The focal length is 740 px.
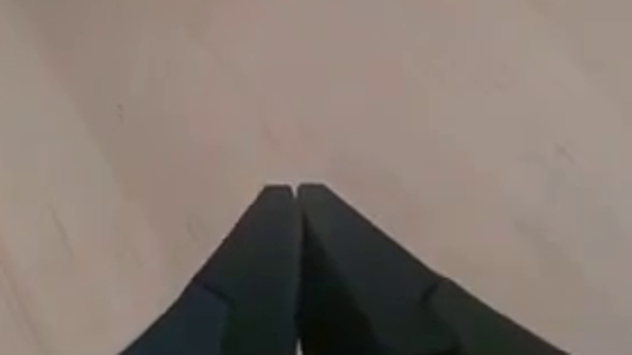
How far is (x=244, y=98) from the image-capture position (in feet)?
0.798

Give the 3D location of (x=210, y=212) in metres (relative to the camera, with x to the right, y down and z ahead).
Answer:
(-0.035, 0.011, 0.240)

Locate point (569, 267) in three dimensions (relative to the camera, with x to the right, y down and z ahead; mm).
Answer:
(73, 26, 233)

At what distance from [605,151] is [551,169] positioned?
17 millimetres

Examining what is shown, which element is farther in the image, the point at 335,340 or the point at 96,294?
the point at 96,294

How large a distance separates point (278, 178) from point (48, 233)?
78 millimetres

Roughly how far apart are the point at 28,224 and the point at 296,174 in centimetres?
9.1

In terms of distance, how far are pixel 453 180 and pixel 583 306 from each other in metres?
0.050

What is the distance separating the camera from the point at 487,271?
23.4 centimetres

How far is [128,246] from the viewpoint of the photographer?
0.240 meters

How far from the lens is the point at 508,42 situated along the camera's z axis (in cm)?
24.2

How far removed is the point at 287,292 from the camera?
75mm

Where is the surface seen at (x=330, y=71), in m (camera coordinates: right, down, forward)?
(0.004, -0.035, 0.243)

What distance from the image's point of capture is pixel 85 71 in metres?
0.247

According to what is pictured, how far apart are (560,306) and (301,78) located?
0.103m

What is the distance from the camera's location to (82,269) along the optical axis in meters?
0.239

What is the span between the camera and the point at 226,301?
0.232ft

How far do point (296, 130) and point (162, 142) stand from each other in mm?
44

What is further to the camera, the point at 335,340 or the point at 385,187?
the point at 385,187

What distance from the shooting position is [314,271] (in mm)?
88
